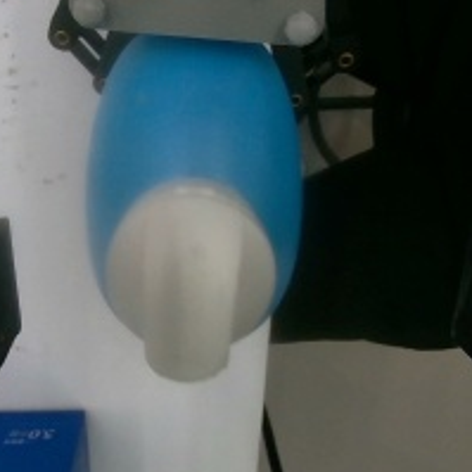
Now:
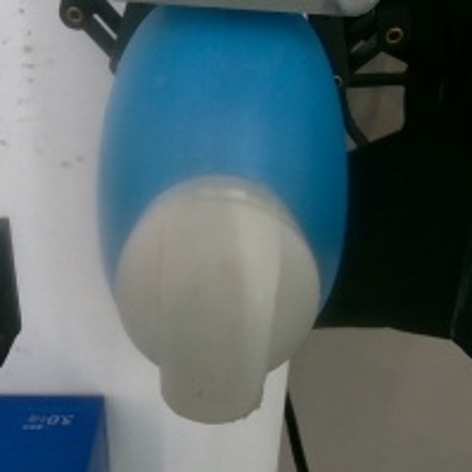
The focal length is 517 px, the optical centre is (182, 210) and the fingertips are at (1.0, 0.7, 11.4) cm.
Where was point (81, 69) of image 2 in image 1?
[64, 90]
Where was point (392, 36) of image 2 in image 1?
[344, 60]
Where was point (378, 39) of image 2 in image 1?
[332, 62]
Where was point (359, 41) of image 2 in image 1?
[315, 64]
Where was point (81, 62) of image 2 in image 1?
[64, 84]
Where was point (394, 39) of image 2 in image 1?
[346, 62]
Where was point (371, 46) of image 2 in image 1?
[326, 68]
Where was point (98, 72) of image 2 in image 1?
[81, 92]
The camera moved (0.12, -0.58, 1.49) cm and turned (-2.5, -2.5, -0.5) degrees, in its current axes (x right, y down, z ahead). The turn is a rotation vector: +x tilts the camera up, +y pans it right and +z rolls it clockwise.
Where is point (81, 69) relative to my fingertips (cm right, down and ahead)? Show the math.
Match in image 1: (64, 90)
Lens distortion: small
Corrected for the turn = (64, 90) rotated by (2.5, 2.5, 0.5) degrees = (87, 66)
Shift in x = 87 - 81 = 6 px, too small to triangulate
Depth ~ 34.9 cm
Right of the camera = (x - centre x) * depth / focal length = (81 - 182) * 34.9 / 517 = -6.8 cm
Down from the camera = (y - centre y) * depth / focal length = (69 - 210) * 34.9 / 517 = -9.5 cm
Offset = (right, down, depth) - fingertips = (-6.8, -9.5, 34.9) - (1.0, 0.7, 11.4) = (-7.8, -10.2, 23.5) cm
If I closed now, would that point be between the fingertips? no
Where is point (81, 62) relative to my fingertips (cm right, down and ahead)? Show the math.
Match in image 1: (64, 84)
Lens distortion: small
Corrected for the turn = (64, 84) rotated by (2.5, 2.5, 0.5) degrees = (87, 60)
Shift in x = 87 - 81 = 6 px, too small to triangulate
Depth ~ 34.8 cm
Right of the camera = (x - centre x) * depth / focal length = (81 - 182) * 34.8 / 517 = -6.8 cm
Down from the camera = (y - centre y) * depth / focal length = (62 - 210) * 34.8 / 517 = -10.0 cm
Offset = (right, down, depth) - fingertips = (-6.8, -10.0, 34.8) - (1.0, 0.7, 11.4) = (-7.8, -10.7, 23.4) cm
If I closed now, would that point be between the fingertips? no
